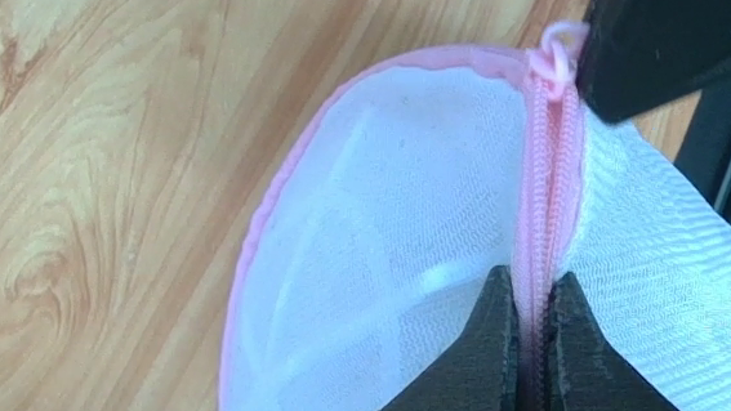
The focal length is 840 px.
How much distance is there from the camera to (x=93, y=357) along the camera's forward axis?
26.7 centimetres

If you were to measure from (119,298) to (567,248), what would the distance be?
0.571ft

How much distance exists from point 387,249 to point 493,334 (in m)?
0.06

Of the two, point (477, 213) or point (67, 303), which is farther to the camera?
point (67, 303)

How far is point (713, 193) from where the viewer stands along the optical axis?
279mm

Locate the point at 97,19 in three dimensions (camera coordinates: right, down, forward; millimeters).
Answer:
(-82, -58, 283)

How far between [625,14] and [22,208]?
209mm

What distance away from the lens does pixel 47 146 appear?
277 millimetres

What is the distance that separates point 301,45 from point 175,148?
0.167ft

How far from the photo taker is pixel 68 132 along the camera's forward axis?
0.910 ft

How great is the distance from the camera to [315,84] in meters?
0.28

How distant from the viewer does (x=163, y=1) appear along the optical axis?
284 millimetres

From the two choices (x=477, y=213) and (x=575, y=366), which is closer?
(x=575, y=366)

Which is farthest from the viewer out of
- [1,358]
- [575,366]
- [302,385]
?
[1,358]

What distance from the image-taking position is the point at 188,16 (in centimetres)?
28.3

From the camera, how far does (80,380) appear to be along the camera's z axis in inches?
10.49

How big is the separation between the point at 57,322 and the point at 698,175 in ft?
0.69

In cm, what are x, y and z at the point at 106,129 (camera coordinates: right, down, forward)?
(-7.7, -2.4, 27.8)

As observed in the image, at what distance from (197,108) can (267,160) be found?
0.03 m

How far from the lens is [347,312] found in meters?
0.17

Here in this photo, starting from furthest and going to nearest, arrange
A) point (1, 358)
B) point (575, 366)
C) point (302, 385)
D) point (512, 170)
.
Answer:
point (1, 358) → point (302, 385) → point (512, 170) → point (575, 366)

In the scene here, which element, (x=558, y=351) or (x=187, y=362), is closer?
(x=558, y=351)

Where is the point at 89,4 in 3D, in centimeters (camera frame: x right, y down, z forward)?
(-8.4, -6.3, 28.3)
